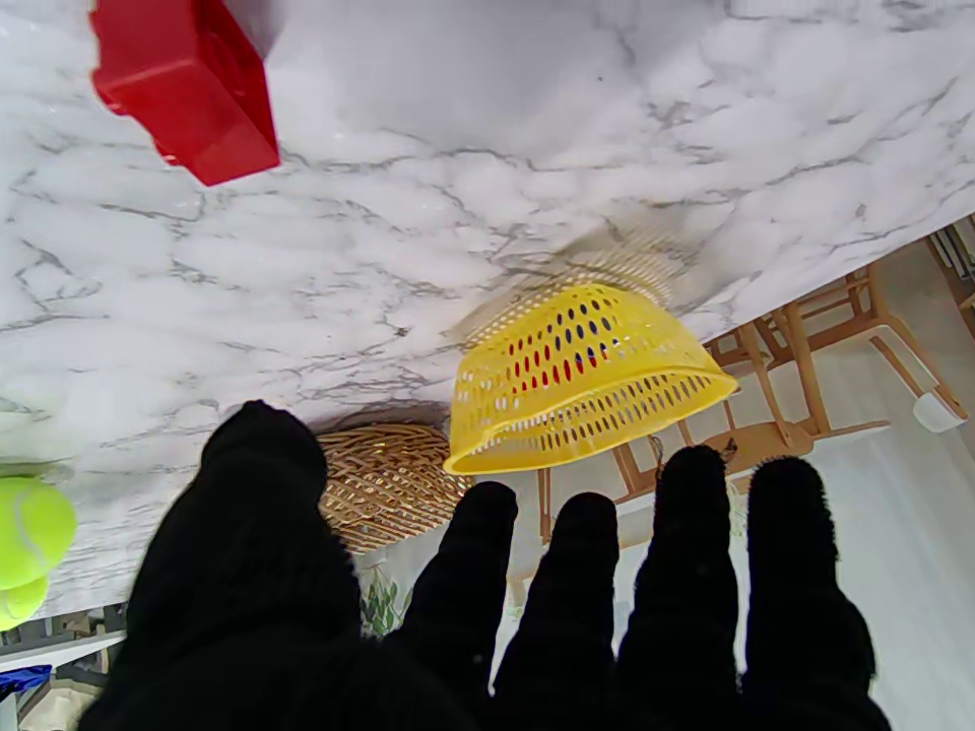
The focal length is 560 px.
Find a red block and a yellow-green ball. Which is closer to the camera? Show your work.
Red block: pixel (178, 77), depth ≈ 10.4 cm
Yellow-green ball: pixel (2, 531), depth ≈ 30.1 cm
Comparison: 10.4 < 30.1
Answer: red block
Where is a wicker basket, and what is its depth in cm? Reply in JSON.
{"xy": [390, 495], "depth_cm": 39.9}
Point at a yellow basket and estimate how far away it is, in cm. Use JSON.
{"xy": [588, 372], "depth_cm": 26.5}
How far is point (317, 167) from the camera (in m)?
0.176
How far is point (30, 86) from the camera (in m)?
0.127
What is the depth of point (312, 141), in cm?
16.6
